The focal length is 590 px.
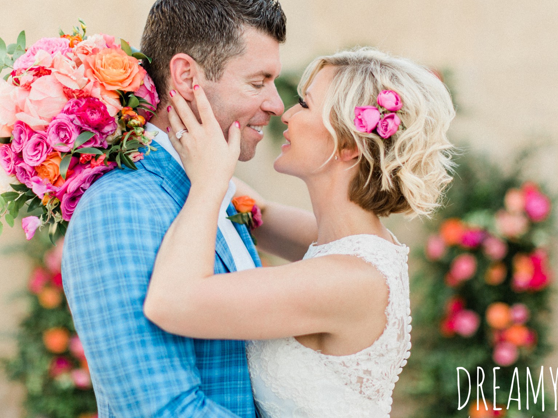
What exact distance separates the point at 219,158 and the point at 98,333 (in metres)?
0.62

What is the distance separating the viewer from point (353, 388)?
80.1 inches

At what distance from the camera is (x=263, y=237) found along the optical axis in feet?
8.87

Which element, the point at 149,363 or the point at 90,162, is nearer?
the point at 149,363

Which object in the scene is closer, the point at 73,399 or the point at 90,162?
the point at 90,162

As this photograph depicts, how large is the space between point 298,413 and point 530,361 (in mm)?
2568

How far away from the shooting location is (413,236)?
4199mm

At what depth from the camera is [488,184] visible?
156 inches

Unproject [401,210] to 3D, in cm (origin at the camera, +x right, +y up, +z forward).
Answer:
(48, 0, 232)

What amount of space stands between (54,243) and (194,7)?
3.19 ft

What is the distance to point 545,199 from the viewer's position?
390 centimetres

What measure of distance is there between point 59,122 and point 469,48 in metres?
3.25

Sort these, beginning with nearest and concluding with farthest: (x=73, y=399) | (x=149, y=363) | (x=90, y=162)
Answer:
(x=149, y=363)
(x=90, y=162)
(x=73, y=399)

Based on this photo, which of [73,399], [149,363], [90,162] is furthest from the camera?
[73,399]

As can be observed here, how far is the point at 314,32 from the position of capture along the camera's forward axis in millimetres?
4153

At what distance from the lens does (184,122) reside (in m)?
1.93

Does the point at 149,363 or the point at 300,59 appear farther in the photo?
the point at 300,59

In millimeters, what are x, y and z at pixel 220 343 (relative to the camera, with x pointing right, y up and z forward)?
(-180, -411, 1812)

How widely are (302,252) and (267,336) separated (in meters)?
0.97

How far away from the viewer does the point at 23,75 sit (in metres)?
1.76

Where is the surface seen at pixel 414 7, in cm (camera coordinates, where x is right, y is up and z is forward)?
(94, 141, 413)

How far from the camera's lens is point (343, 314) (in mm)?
1841

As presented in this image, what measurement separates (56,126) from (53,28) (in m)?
2.71
